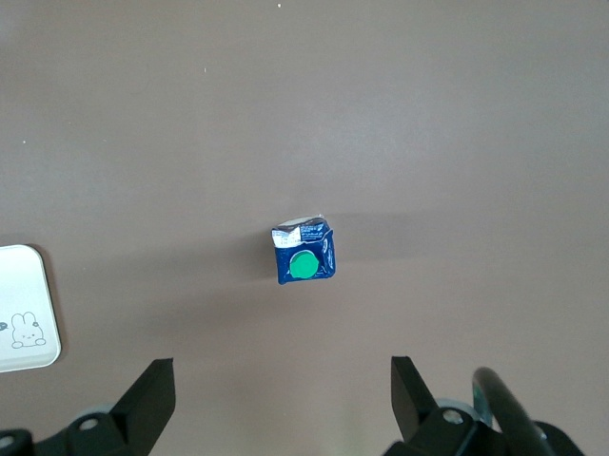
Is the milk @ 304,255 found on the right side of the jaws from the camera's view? yes
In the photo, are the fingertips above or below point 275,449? above
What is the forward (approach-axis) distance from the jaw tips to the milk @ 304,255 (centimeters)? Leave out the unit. 26.5
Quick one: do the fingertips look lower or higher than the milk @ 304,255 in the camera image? lower
